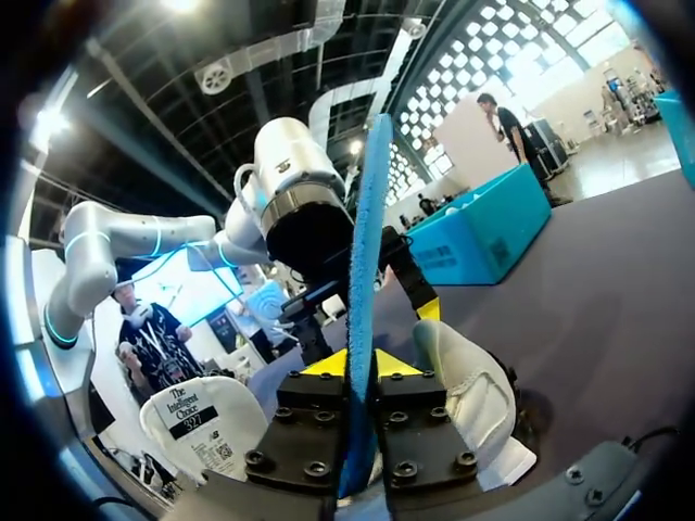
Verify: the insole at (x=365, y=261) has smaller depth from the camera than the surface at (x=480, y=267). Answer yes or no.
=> yes
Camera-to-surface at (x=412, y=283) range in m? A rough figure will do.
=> 0.2
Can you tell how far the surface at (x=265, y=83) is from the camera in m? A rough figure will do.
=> 3.5
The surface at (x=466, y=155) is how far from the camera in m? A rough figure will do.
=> 5.1
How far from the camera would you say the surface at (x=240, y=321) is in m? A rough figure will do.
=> 3.1
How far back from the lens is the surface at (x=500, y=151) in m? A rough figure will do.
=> 4.2
